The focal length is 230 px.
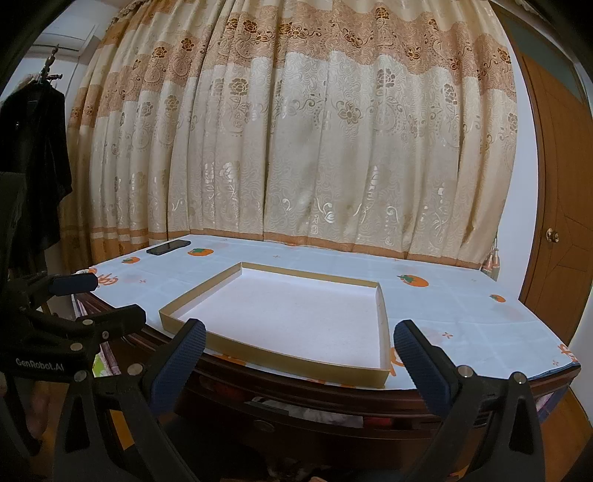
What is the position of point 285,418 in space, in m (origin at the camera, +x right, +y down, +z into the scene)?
(-0.017, 0.210, 0.239)

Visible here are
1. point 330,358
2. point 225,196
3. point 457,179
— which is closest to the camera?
point 330,358

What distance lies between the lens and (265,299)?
405mm

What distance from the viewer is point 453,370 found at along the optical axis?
6.2cm

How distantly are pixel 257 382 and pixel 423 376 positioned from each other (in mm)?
214

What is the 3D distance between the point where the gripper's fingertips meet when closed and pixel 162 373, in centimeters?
8.3

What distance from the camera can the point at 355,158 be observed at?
26.37 inches

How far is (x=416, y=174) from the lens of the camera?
0.629m

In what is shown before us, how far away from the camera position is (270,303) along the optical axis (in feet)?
1.278

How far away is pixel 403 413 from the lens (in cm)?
20.0

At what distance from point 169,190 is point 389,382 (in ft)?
3.162

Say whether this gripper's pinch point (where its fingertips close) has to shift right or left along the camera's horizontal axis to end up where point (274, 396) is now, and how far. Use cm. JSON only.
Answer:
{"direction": "left", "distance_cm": 3.1}

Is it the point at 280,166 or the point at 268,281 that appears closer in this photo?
the point at 268,281

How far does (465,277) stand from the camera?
22.03 inches

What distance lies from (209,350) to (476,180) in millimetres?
843

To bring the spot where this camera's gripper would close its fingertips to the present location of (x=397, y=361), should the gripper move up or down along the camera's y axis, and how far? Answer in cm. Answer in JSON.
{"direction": "down", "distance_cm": 10.0}

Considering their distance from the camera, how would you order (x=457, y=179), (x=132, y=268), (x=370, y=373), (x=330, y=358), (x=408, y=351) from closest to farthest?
(x=408, y=351)
(x=370, y=373)
(x=330, y=358)
(x=132, y=268)
(x=457, y=179)

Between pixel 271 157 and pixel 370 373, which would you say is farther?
pixel 271 157

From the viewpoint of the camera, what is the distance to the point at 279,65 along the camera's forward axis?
0.612 meters

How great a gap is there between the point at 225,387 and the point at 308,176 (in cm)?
64.6

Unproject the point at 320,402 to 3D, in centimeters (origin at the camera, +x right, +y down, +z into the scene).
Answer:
(2.4, 16.6, 21.9)

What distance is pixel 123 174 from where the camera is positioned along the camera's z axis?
80.1 centimetres

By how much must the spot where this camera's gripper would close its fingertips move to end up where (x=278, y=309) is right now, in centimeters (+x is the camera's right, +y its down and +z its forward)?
(-3.5, 5.3, 24.4)

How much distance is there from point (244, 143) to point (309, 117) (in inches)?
9.39

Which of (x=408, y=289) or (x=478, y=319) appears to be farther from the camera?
(x=408, y=289)

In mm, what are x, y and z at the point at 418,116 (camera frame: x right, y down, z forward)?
(397, -460, 575)

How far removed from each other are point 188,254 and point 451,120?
929mm
